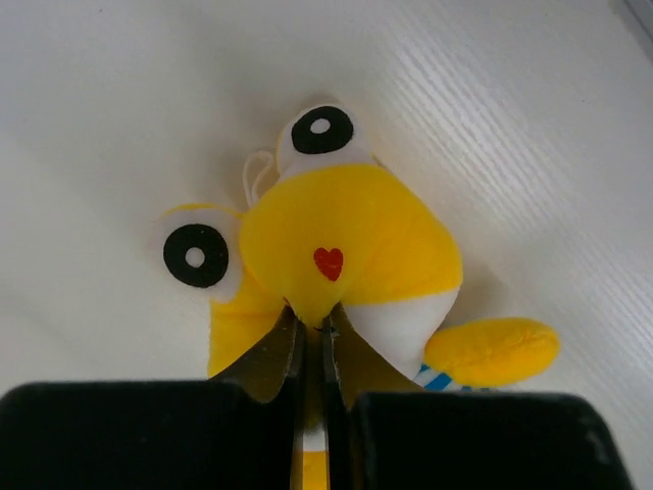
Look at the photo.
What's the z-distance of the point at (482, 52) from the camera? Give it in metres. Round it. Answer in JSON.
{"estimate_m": 0.16}
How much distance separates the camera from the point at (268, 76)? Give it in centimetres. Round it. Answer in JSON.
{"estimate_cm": 17}
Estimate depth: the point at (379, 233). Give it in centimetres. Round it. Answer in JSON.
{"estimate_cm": 13}
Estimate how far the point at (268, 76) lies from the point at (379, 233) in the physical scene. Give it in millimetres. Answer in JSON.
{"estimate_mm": 88}
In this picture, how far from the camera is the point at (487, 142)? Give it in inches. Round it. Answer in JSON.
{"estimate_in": 7}
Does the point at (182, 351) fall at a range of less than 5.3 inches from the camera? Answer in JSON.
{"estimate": false}
